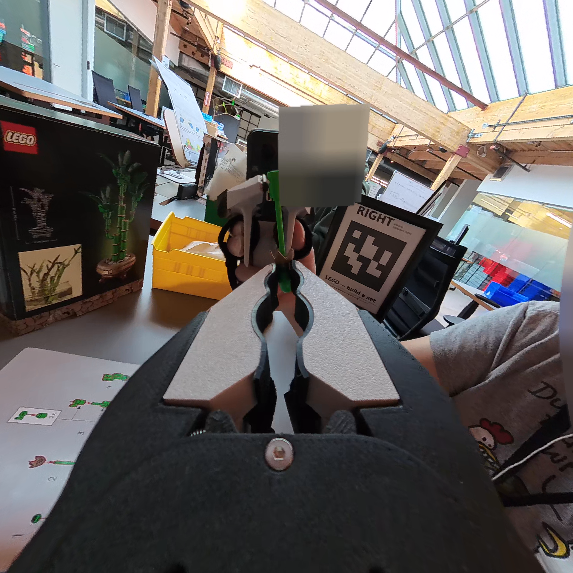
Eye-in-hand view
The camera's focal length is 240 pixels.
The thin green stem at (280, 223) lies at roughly one hundred thirty-three millimetres from the camera.
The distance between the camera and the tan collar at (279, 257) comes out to one hundred thirty-eight millimetres.
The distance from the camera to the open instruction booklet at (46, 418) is two hundred fifty-one millimetres.
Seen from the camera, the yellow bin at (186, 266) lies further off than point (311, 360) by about three hundred ninety-nine millimetres.
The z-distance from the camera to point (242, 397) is sixty-nine millimetres.
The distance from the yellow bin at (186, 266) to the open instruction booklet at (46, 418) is two hundred eighty-nine millimetres.
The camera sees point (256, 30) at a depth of four thousand seven hundred eighty-two millimetres.
